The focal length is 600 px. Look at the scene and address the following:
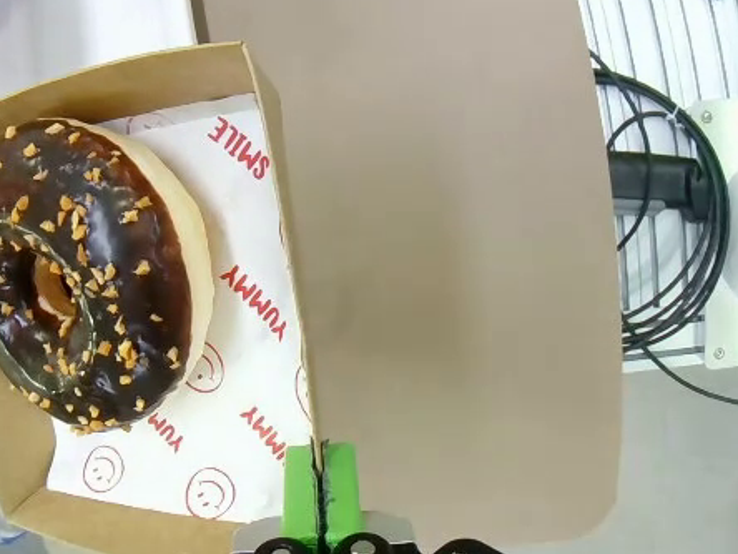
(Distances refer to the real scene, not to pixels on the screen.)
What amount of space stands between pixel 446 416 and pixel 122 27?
374 millimetres

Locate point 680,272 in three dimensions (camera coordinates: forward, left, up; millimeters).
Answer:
(484, -276, 6)

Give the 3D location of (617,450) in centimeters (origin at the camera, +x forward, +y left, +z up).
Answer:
(39.9, -18.2, -12.2)

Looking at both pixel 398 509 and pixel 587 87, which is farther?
pixel 398 509

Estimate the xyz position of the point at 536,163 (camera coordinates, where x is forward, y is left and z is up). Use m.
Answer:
(0.373, -0.108, 0.072)

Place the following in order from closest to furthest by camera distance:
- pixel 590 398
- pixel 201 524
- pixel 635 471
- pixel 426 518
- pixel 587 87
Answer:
pixel 201 524 → pixel 587 87 → pixel 590 398 → pixel 426 518 → pixel 635 471

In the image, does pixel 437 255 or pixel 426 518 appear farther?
pixel 426 518

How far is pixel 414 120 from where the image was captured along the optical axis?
1.252 ft

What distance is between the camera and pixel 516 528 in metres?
0.427

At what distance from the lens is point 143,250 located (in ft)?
0.440

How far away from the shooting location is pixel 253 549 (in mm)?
103

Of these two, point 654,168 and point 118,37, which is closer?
point 118,37

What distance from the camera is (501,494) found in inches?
16.65

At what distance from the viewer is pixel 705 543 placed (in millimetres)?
1290

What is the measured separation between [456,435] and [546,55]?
0.872ft

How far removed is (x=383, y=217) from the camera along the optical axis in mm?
398

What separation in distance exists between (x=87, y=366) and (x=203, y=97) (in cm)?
8.0

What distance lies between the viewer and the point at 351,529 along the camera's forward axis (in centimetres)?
11.2

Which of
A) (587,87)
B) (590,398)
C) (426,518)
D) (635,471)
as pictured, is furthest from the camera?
(635,471)

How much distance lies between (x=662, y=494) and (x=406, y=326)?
1.229m

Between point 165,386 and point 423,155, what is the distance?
0.277 m

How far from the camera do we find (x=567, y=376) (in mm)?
397

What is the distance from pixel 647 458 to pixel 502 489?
3.490 feet
